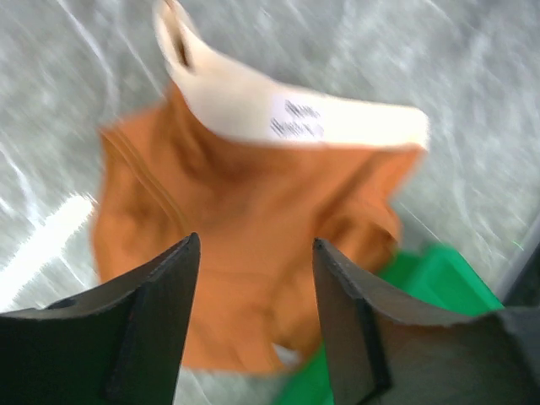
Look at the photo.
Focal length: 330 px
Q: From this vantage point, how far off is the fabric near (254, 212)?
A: about 24 cm
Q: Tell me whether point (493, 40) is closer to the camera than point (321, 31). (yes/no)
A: no
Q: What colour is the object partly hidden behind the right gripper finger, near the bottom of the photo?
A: Bright green
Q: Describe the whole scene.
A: An orange garment with a pale waistband, which looks like a pair of underwear, lies crumpled on a grey marbled surface. Two black gripper fingers reach in from the bottom of the view. A bright green object is partly visible at the lower right.
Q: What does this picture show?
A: A slightly blurry view past two black gripper fingers of an orange cloth garment with a pale band, lying on a grey marbled surface beside a green object.
